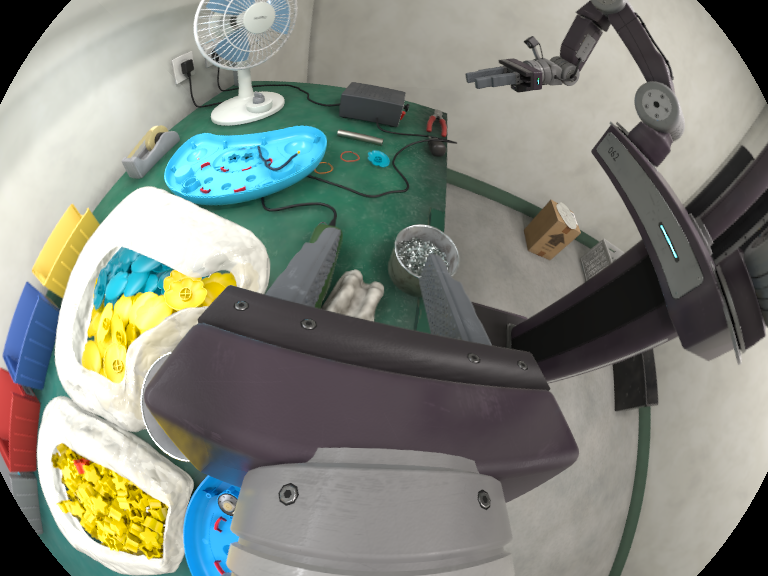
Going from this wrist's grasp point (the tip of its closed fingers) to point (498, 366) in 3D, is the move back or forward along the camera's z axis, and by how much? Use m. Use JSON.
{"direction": "back", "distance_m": 0.111}

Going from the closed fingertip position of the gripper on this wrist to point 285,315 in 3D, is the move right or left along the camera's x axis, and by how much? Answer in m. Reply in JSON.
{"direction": "left", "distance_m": 0.026}

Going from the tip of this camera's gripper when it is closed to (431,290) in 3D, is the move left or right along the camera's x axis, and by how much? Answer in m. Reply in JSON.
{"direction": "right", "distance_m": 0.031}

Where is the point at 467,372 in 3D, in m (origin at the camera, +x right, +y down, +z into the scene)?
(0.024, 0.024, 0.068)

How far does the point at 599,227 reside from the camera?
158.5 centimetres

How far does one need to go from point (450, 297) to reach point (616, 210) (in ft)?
7.52

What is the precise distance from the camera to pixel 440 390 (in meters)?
0.06

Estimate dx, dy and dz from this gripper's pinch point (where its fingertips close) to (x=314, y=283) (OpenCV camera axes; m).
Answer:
(-0.030, 0.021, -0.071)

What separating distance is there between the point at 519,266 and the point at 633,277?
1086 mm

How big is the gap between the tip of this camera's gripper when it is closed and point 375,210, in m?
0.24

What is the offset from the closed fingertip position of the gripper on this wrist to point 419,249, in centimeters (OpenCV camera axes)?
(5.1, -3.0, 16.4)

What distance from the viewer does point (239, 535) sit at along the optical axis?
0.03m

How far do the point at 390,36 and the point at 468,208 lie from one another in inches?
46.72

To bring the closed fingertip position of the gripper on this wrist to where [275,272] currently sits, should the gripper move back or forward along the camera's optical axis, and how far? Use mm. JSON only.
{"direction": "forward", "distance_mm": 135}

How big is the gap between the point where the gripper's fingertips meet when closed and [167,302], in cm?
25.3

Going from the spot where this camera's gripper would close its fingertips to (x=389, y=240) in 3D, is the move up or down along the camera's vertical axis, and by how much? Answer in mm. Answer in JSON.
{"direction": "up", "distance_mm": 48}

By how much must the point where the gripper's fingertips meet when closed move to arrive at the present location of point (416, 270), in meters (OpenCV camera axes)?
(0.044, 0.000, 0.149)

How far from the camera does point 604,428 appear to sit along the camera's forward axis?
3.427 feet

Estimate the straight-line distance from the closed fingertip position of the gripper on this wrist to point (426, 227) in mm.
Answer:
178

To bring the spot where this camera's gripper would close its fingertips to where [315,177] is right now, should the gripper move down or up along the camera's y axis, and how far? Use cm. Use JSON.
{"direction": "up", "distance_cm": 16.9}
